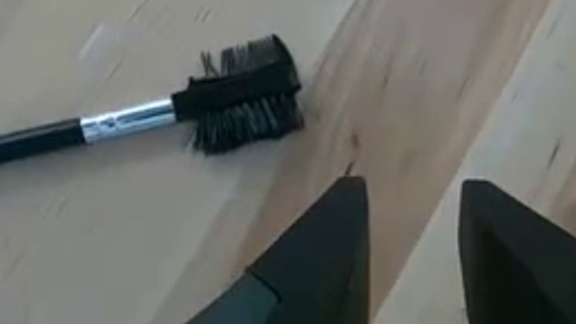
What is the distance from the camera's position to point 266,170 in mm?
171

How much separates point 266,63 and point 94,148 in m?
0.04

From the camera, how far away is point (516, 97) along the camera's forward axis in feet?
0.59

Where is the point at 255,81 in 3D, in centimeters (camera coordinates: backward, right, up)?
(-16.9, -0.7, 1.9)

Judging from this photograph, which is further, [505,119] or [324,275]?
[505,119]

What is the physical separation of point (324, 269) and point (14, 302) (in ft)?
0.36

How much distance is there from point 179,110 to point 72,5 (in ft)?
0.12

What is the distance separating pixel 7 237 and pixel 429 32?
0.11 m

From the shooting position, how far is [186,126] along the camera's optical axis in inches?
6.69

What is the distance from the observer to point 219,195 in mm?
170

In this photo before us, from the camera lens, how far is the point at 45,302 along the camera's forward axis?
0.539 ft

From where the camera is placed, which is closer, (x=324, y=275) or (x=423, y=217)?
(x=324, y=275)

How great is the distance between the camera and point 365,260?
0.272 ft

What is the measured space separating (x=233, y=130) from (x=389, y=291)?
2.06 inches

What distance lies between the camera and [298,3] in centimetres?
17.5

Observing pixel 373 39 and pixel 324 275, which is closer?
pixel 324 275

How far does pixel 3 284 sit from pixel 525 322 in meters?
0.12

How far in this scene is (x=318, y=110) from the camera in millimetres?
173

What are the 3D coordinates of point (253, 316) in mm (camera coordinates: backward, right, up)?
(-67, -3, -14)

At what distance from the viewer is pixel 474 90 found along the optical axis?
0.18 m

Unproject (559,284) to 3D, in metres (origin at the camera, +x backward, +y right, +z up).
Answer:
(-0.071, 0.027, -0.012)
